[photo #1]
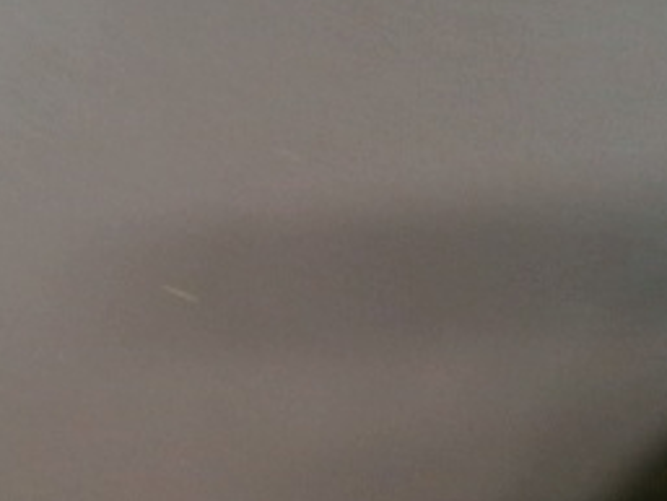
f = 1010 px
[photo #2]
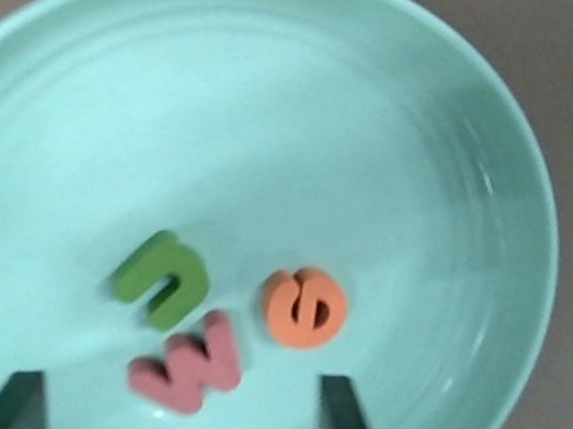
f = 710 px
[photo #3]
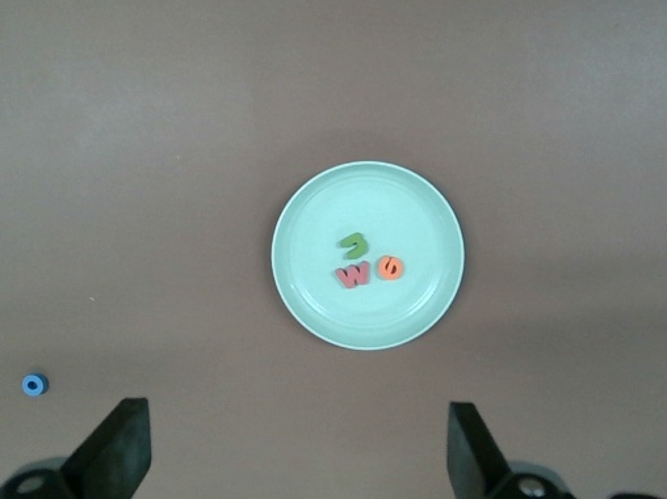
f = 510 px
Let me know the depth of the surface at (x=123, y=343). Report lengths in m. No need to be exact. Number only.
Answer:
0.58
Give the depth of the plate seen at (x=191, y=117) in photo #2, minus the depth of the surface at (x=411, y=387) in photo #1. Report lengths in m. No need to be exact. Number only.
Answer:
-0.05
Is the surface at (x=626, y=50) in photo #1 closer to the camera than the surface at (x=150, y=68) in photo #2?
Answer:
no
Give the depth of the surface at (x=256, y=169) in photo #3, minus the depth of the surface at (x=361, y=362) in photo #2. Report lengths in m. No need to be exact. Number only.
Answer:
0.30
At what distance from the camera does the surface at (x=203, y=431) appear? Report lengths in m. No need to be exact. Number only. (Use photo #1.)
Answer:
0.24
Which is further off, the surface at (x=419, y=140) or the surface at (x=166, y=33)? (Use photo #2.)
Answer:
surface at (x=419, y=140)
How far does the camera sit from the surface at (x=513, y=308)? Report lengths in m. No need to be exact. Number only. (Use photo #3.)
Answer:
0.55
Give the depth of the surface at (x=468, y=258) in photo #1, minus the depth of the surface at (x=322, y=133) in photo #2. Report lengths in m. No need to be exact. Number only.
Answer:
0.04
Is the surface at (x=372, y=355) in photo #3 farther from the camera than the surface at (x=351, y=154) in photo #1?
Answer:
yes
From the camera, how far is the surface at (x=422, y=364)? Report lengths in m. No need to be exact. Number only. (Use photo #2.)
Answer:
0.24
